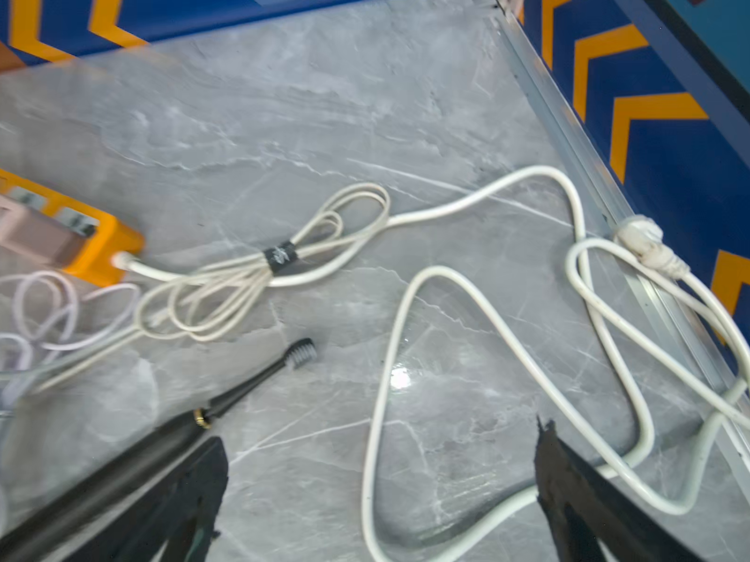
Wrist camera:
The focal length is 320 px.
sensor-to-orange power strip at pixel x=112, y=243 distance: 0.245 m
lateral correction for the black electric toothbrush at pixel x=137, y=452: left 0.157 m
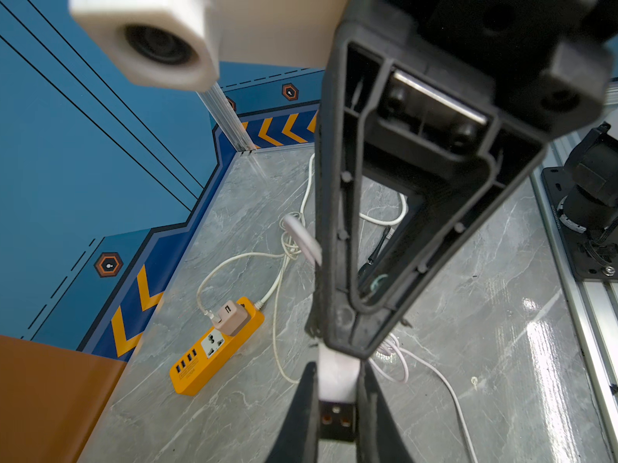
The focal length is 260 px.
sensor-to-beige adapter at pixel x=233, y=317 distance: 0.398 m
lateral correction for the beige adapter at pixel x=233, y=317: left 0.163 m
